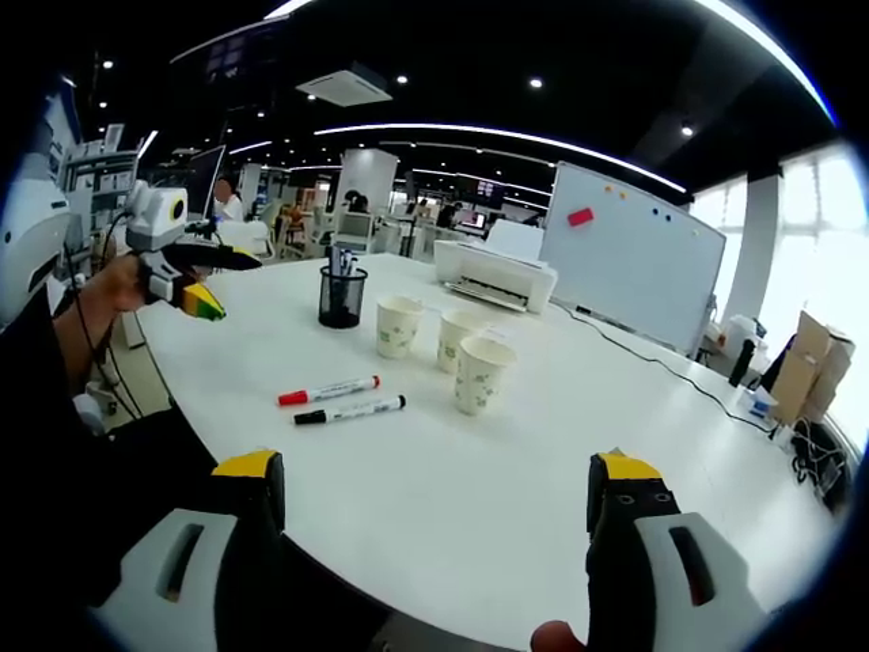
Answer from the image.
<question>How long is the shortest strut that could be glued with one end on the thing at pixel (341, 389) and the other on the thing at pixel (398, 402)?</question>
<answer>About 0.03 metres.</answer>
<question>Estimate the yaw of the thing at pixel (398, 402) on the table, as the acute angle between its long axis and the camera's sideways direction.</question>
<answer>About 35 deg.</answer>
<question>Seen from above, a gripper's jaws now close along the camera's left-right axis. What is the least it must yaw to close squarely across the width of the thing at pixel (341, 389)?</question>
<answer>About 45 deg.</answer>
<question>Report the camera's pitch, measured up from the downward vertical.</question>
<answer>About 69 deg.</answer>
